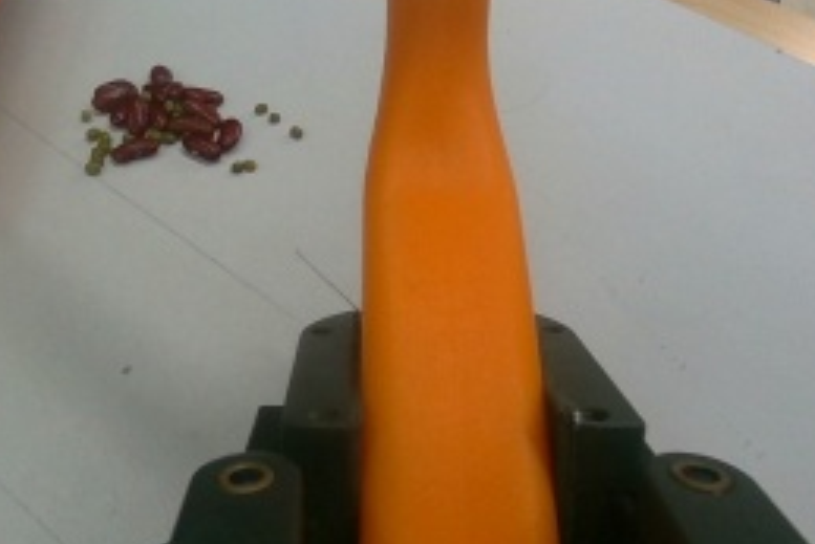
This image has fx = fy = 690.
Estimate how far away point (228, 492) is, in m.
0.069
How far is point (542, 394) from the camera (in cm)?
8.6
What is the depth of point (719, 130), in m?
0.306
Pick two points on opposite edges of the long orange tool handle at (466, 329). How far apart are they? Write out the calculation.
Real span ≈ 2.3 cm
Opposite edges: (362, 333), (532, 328)
Span in pixels = sqrt((532 - 362)^2 + (333 - 328)^2) = 170 px
